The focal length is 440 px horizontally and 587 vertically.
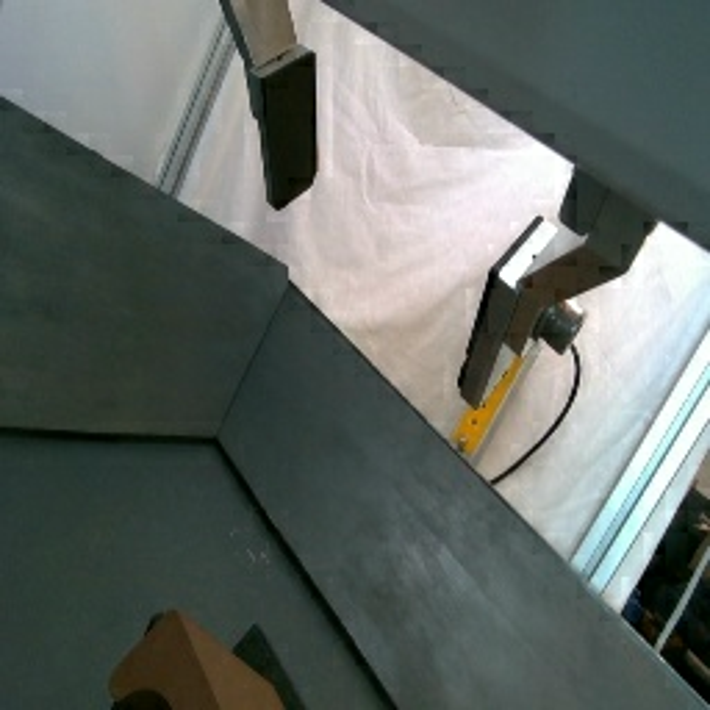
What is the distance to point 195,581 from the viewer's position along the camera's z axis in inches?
13.83

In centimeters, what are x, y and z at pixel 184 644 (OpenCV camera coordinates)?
(-5.9, 7.9, 15.7)

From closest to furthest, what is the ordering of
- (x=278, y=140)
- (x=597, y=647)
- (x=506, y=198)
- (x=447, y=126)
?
(x=278, y=140) < (x=597, y=647) < (x=506, y=198) < (x=447, y=126)

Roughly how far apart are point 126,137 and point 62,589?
789 mm

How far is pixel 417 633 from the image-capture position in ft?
1.322

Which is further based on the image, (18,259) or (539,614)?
(539,614)

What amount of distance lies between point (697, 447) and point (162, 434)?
57.3cm

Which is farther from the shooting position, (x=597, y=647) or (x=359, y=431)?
(x=359, y=431)

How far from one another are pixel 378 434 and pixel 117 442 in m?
0.279

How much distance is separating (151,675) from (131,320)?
0.336 meters

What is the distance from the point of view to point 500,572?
0.435 meters

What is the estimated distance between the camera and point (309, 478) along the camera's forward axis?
48.5 centimetres

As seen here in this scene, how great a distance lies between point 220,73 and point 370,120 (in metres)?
0.392

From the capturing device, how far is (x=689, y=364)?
485 mm

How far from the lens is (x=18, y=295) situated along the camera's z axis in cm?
35.0

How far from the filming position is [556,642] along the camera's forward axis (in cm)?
40.3

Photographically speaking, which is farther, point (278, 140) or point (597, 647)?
point (597, 647)

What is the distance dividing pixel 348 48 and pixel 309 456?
587mm

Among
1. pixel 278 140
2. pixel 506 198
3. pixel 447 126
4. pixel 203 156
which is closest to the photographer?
pixel 278 140

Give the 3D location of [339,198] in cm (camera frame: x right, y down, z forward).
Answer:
(-1.2, -20.5, 74.5)

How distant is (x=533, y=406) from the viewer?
0.568 m

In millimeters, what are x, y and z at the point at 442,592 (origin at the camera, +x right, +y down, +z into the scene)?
(94, 172, 424)

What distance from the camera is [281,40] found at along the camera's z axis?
128mm
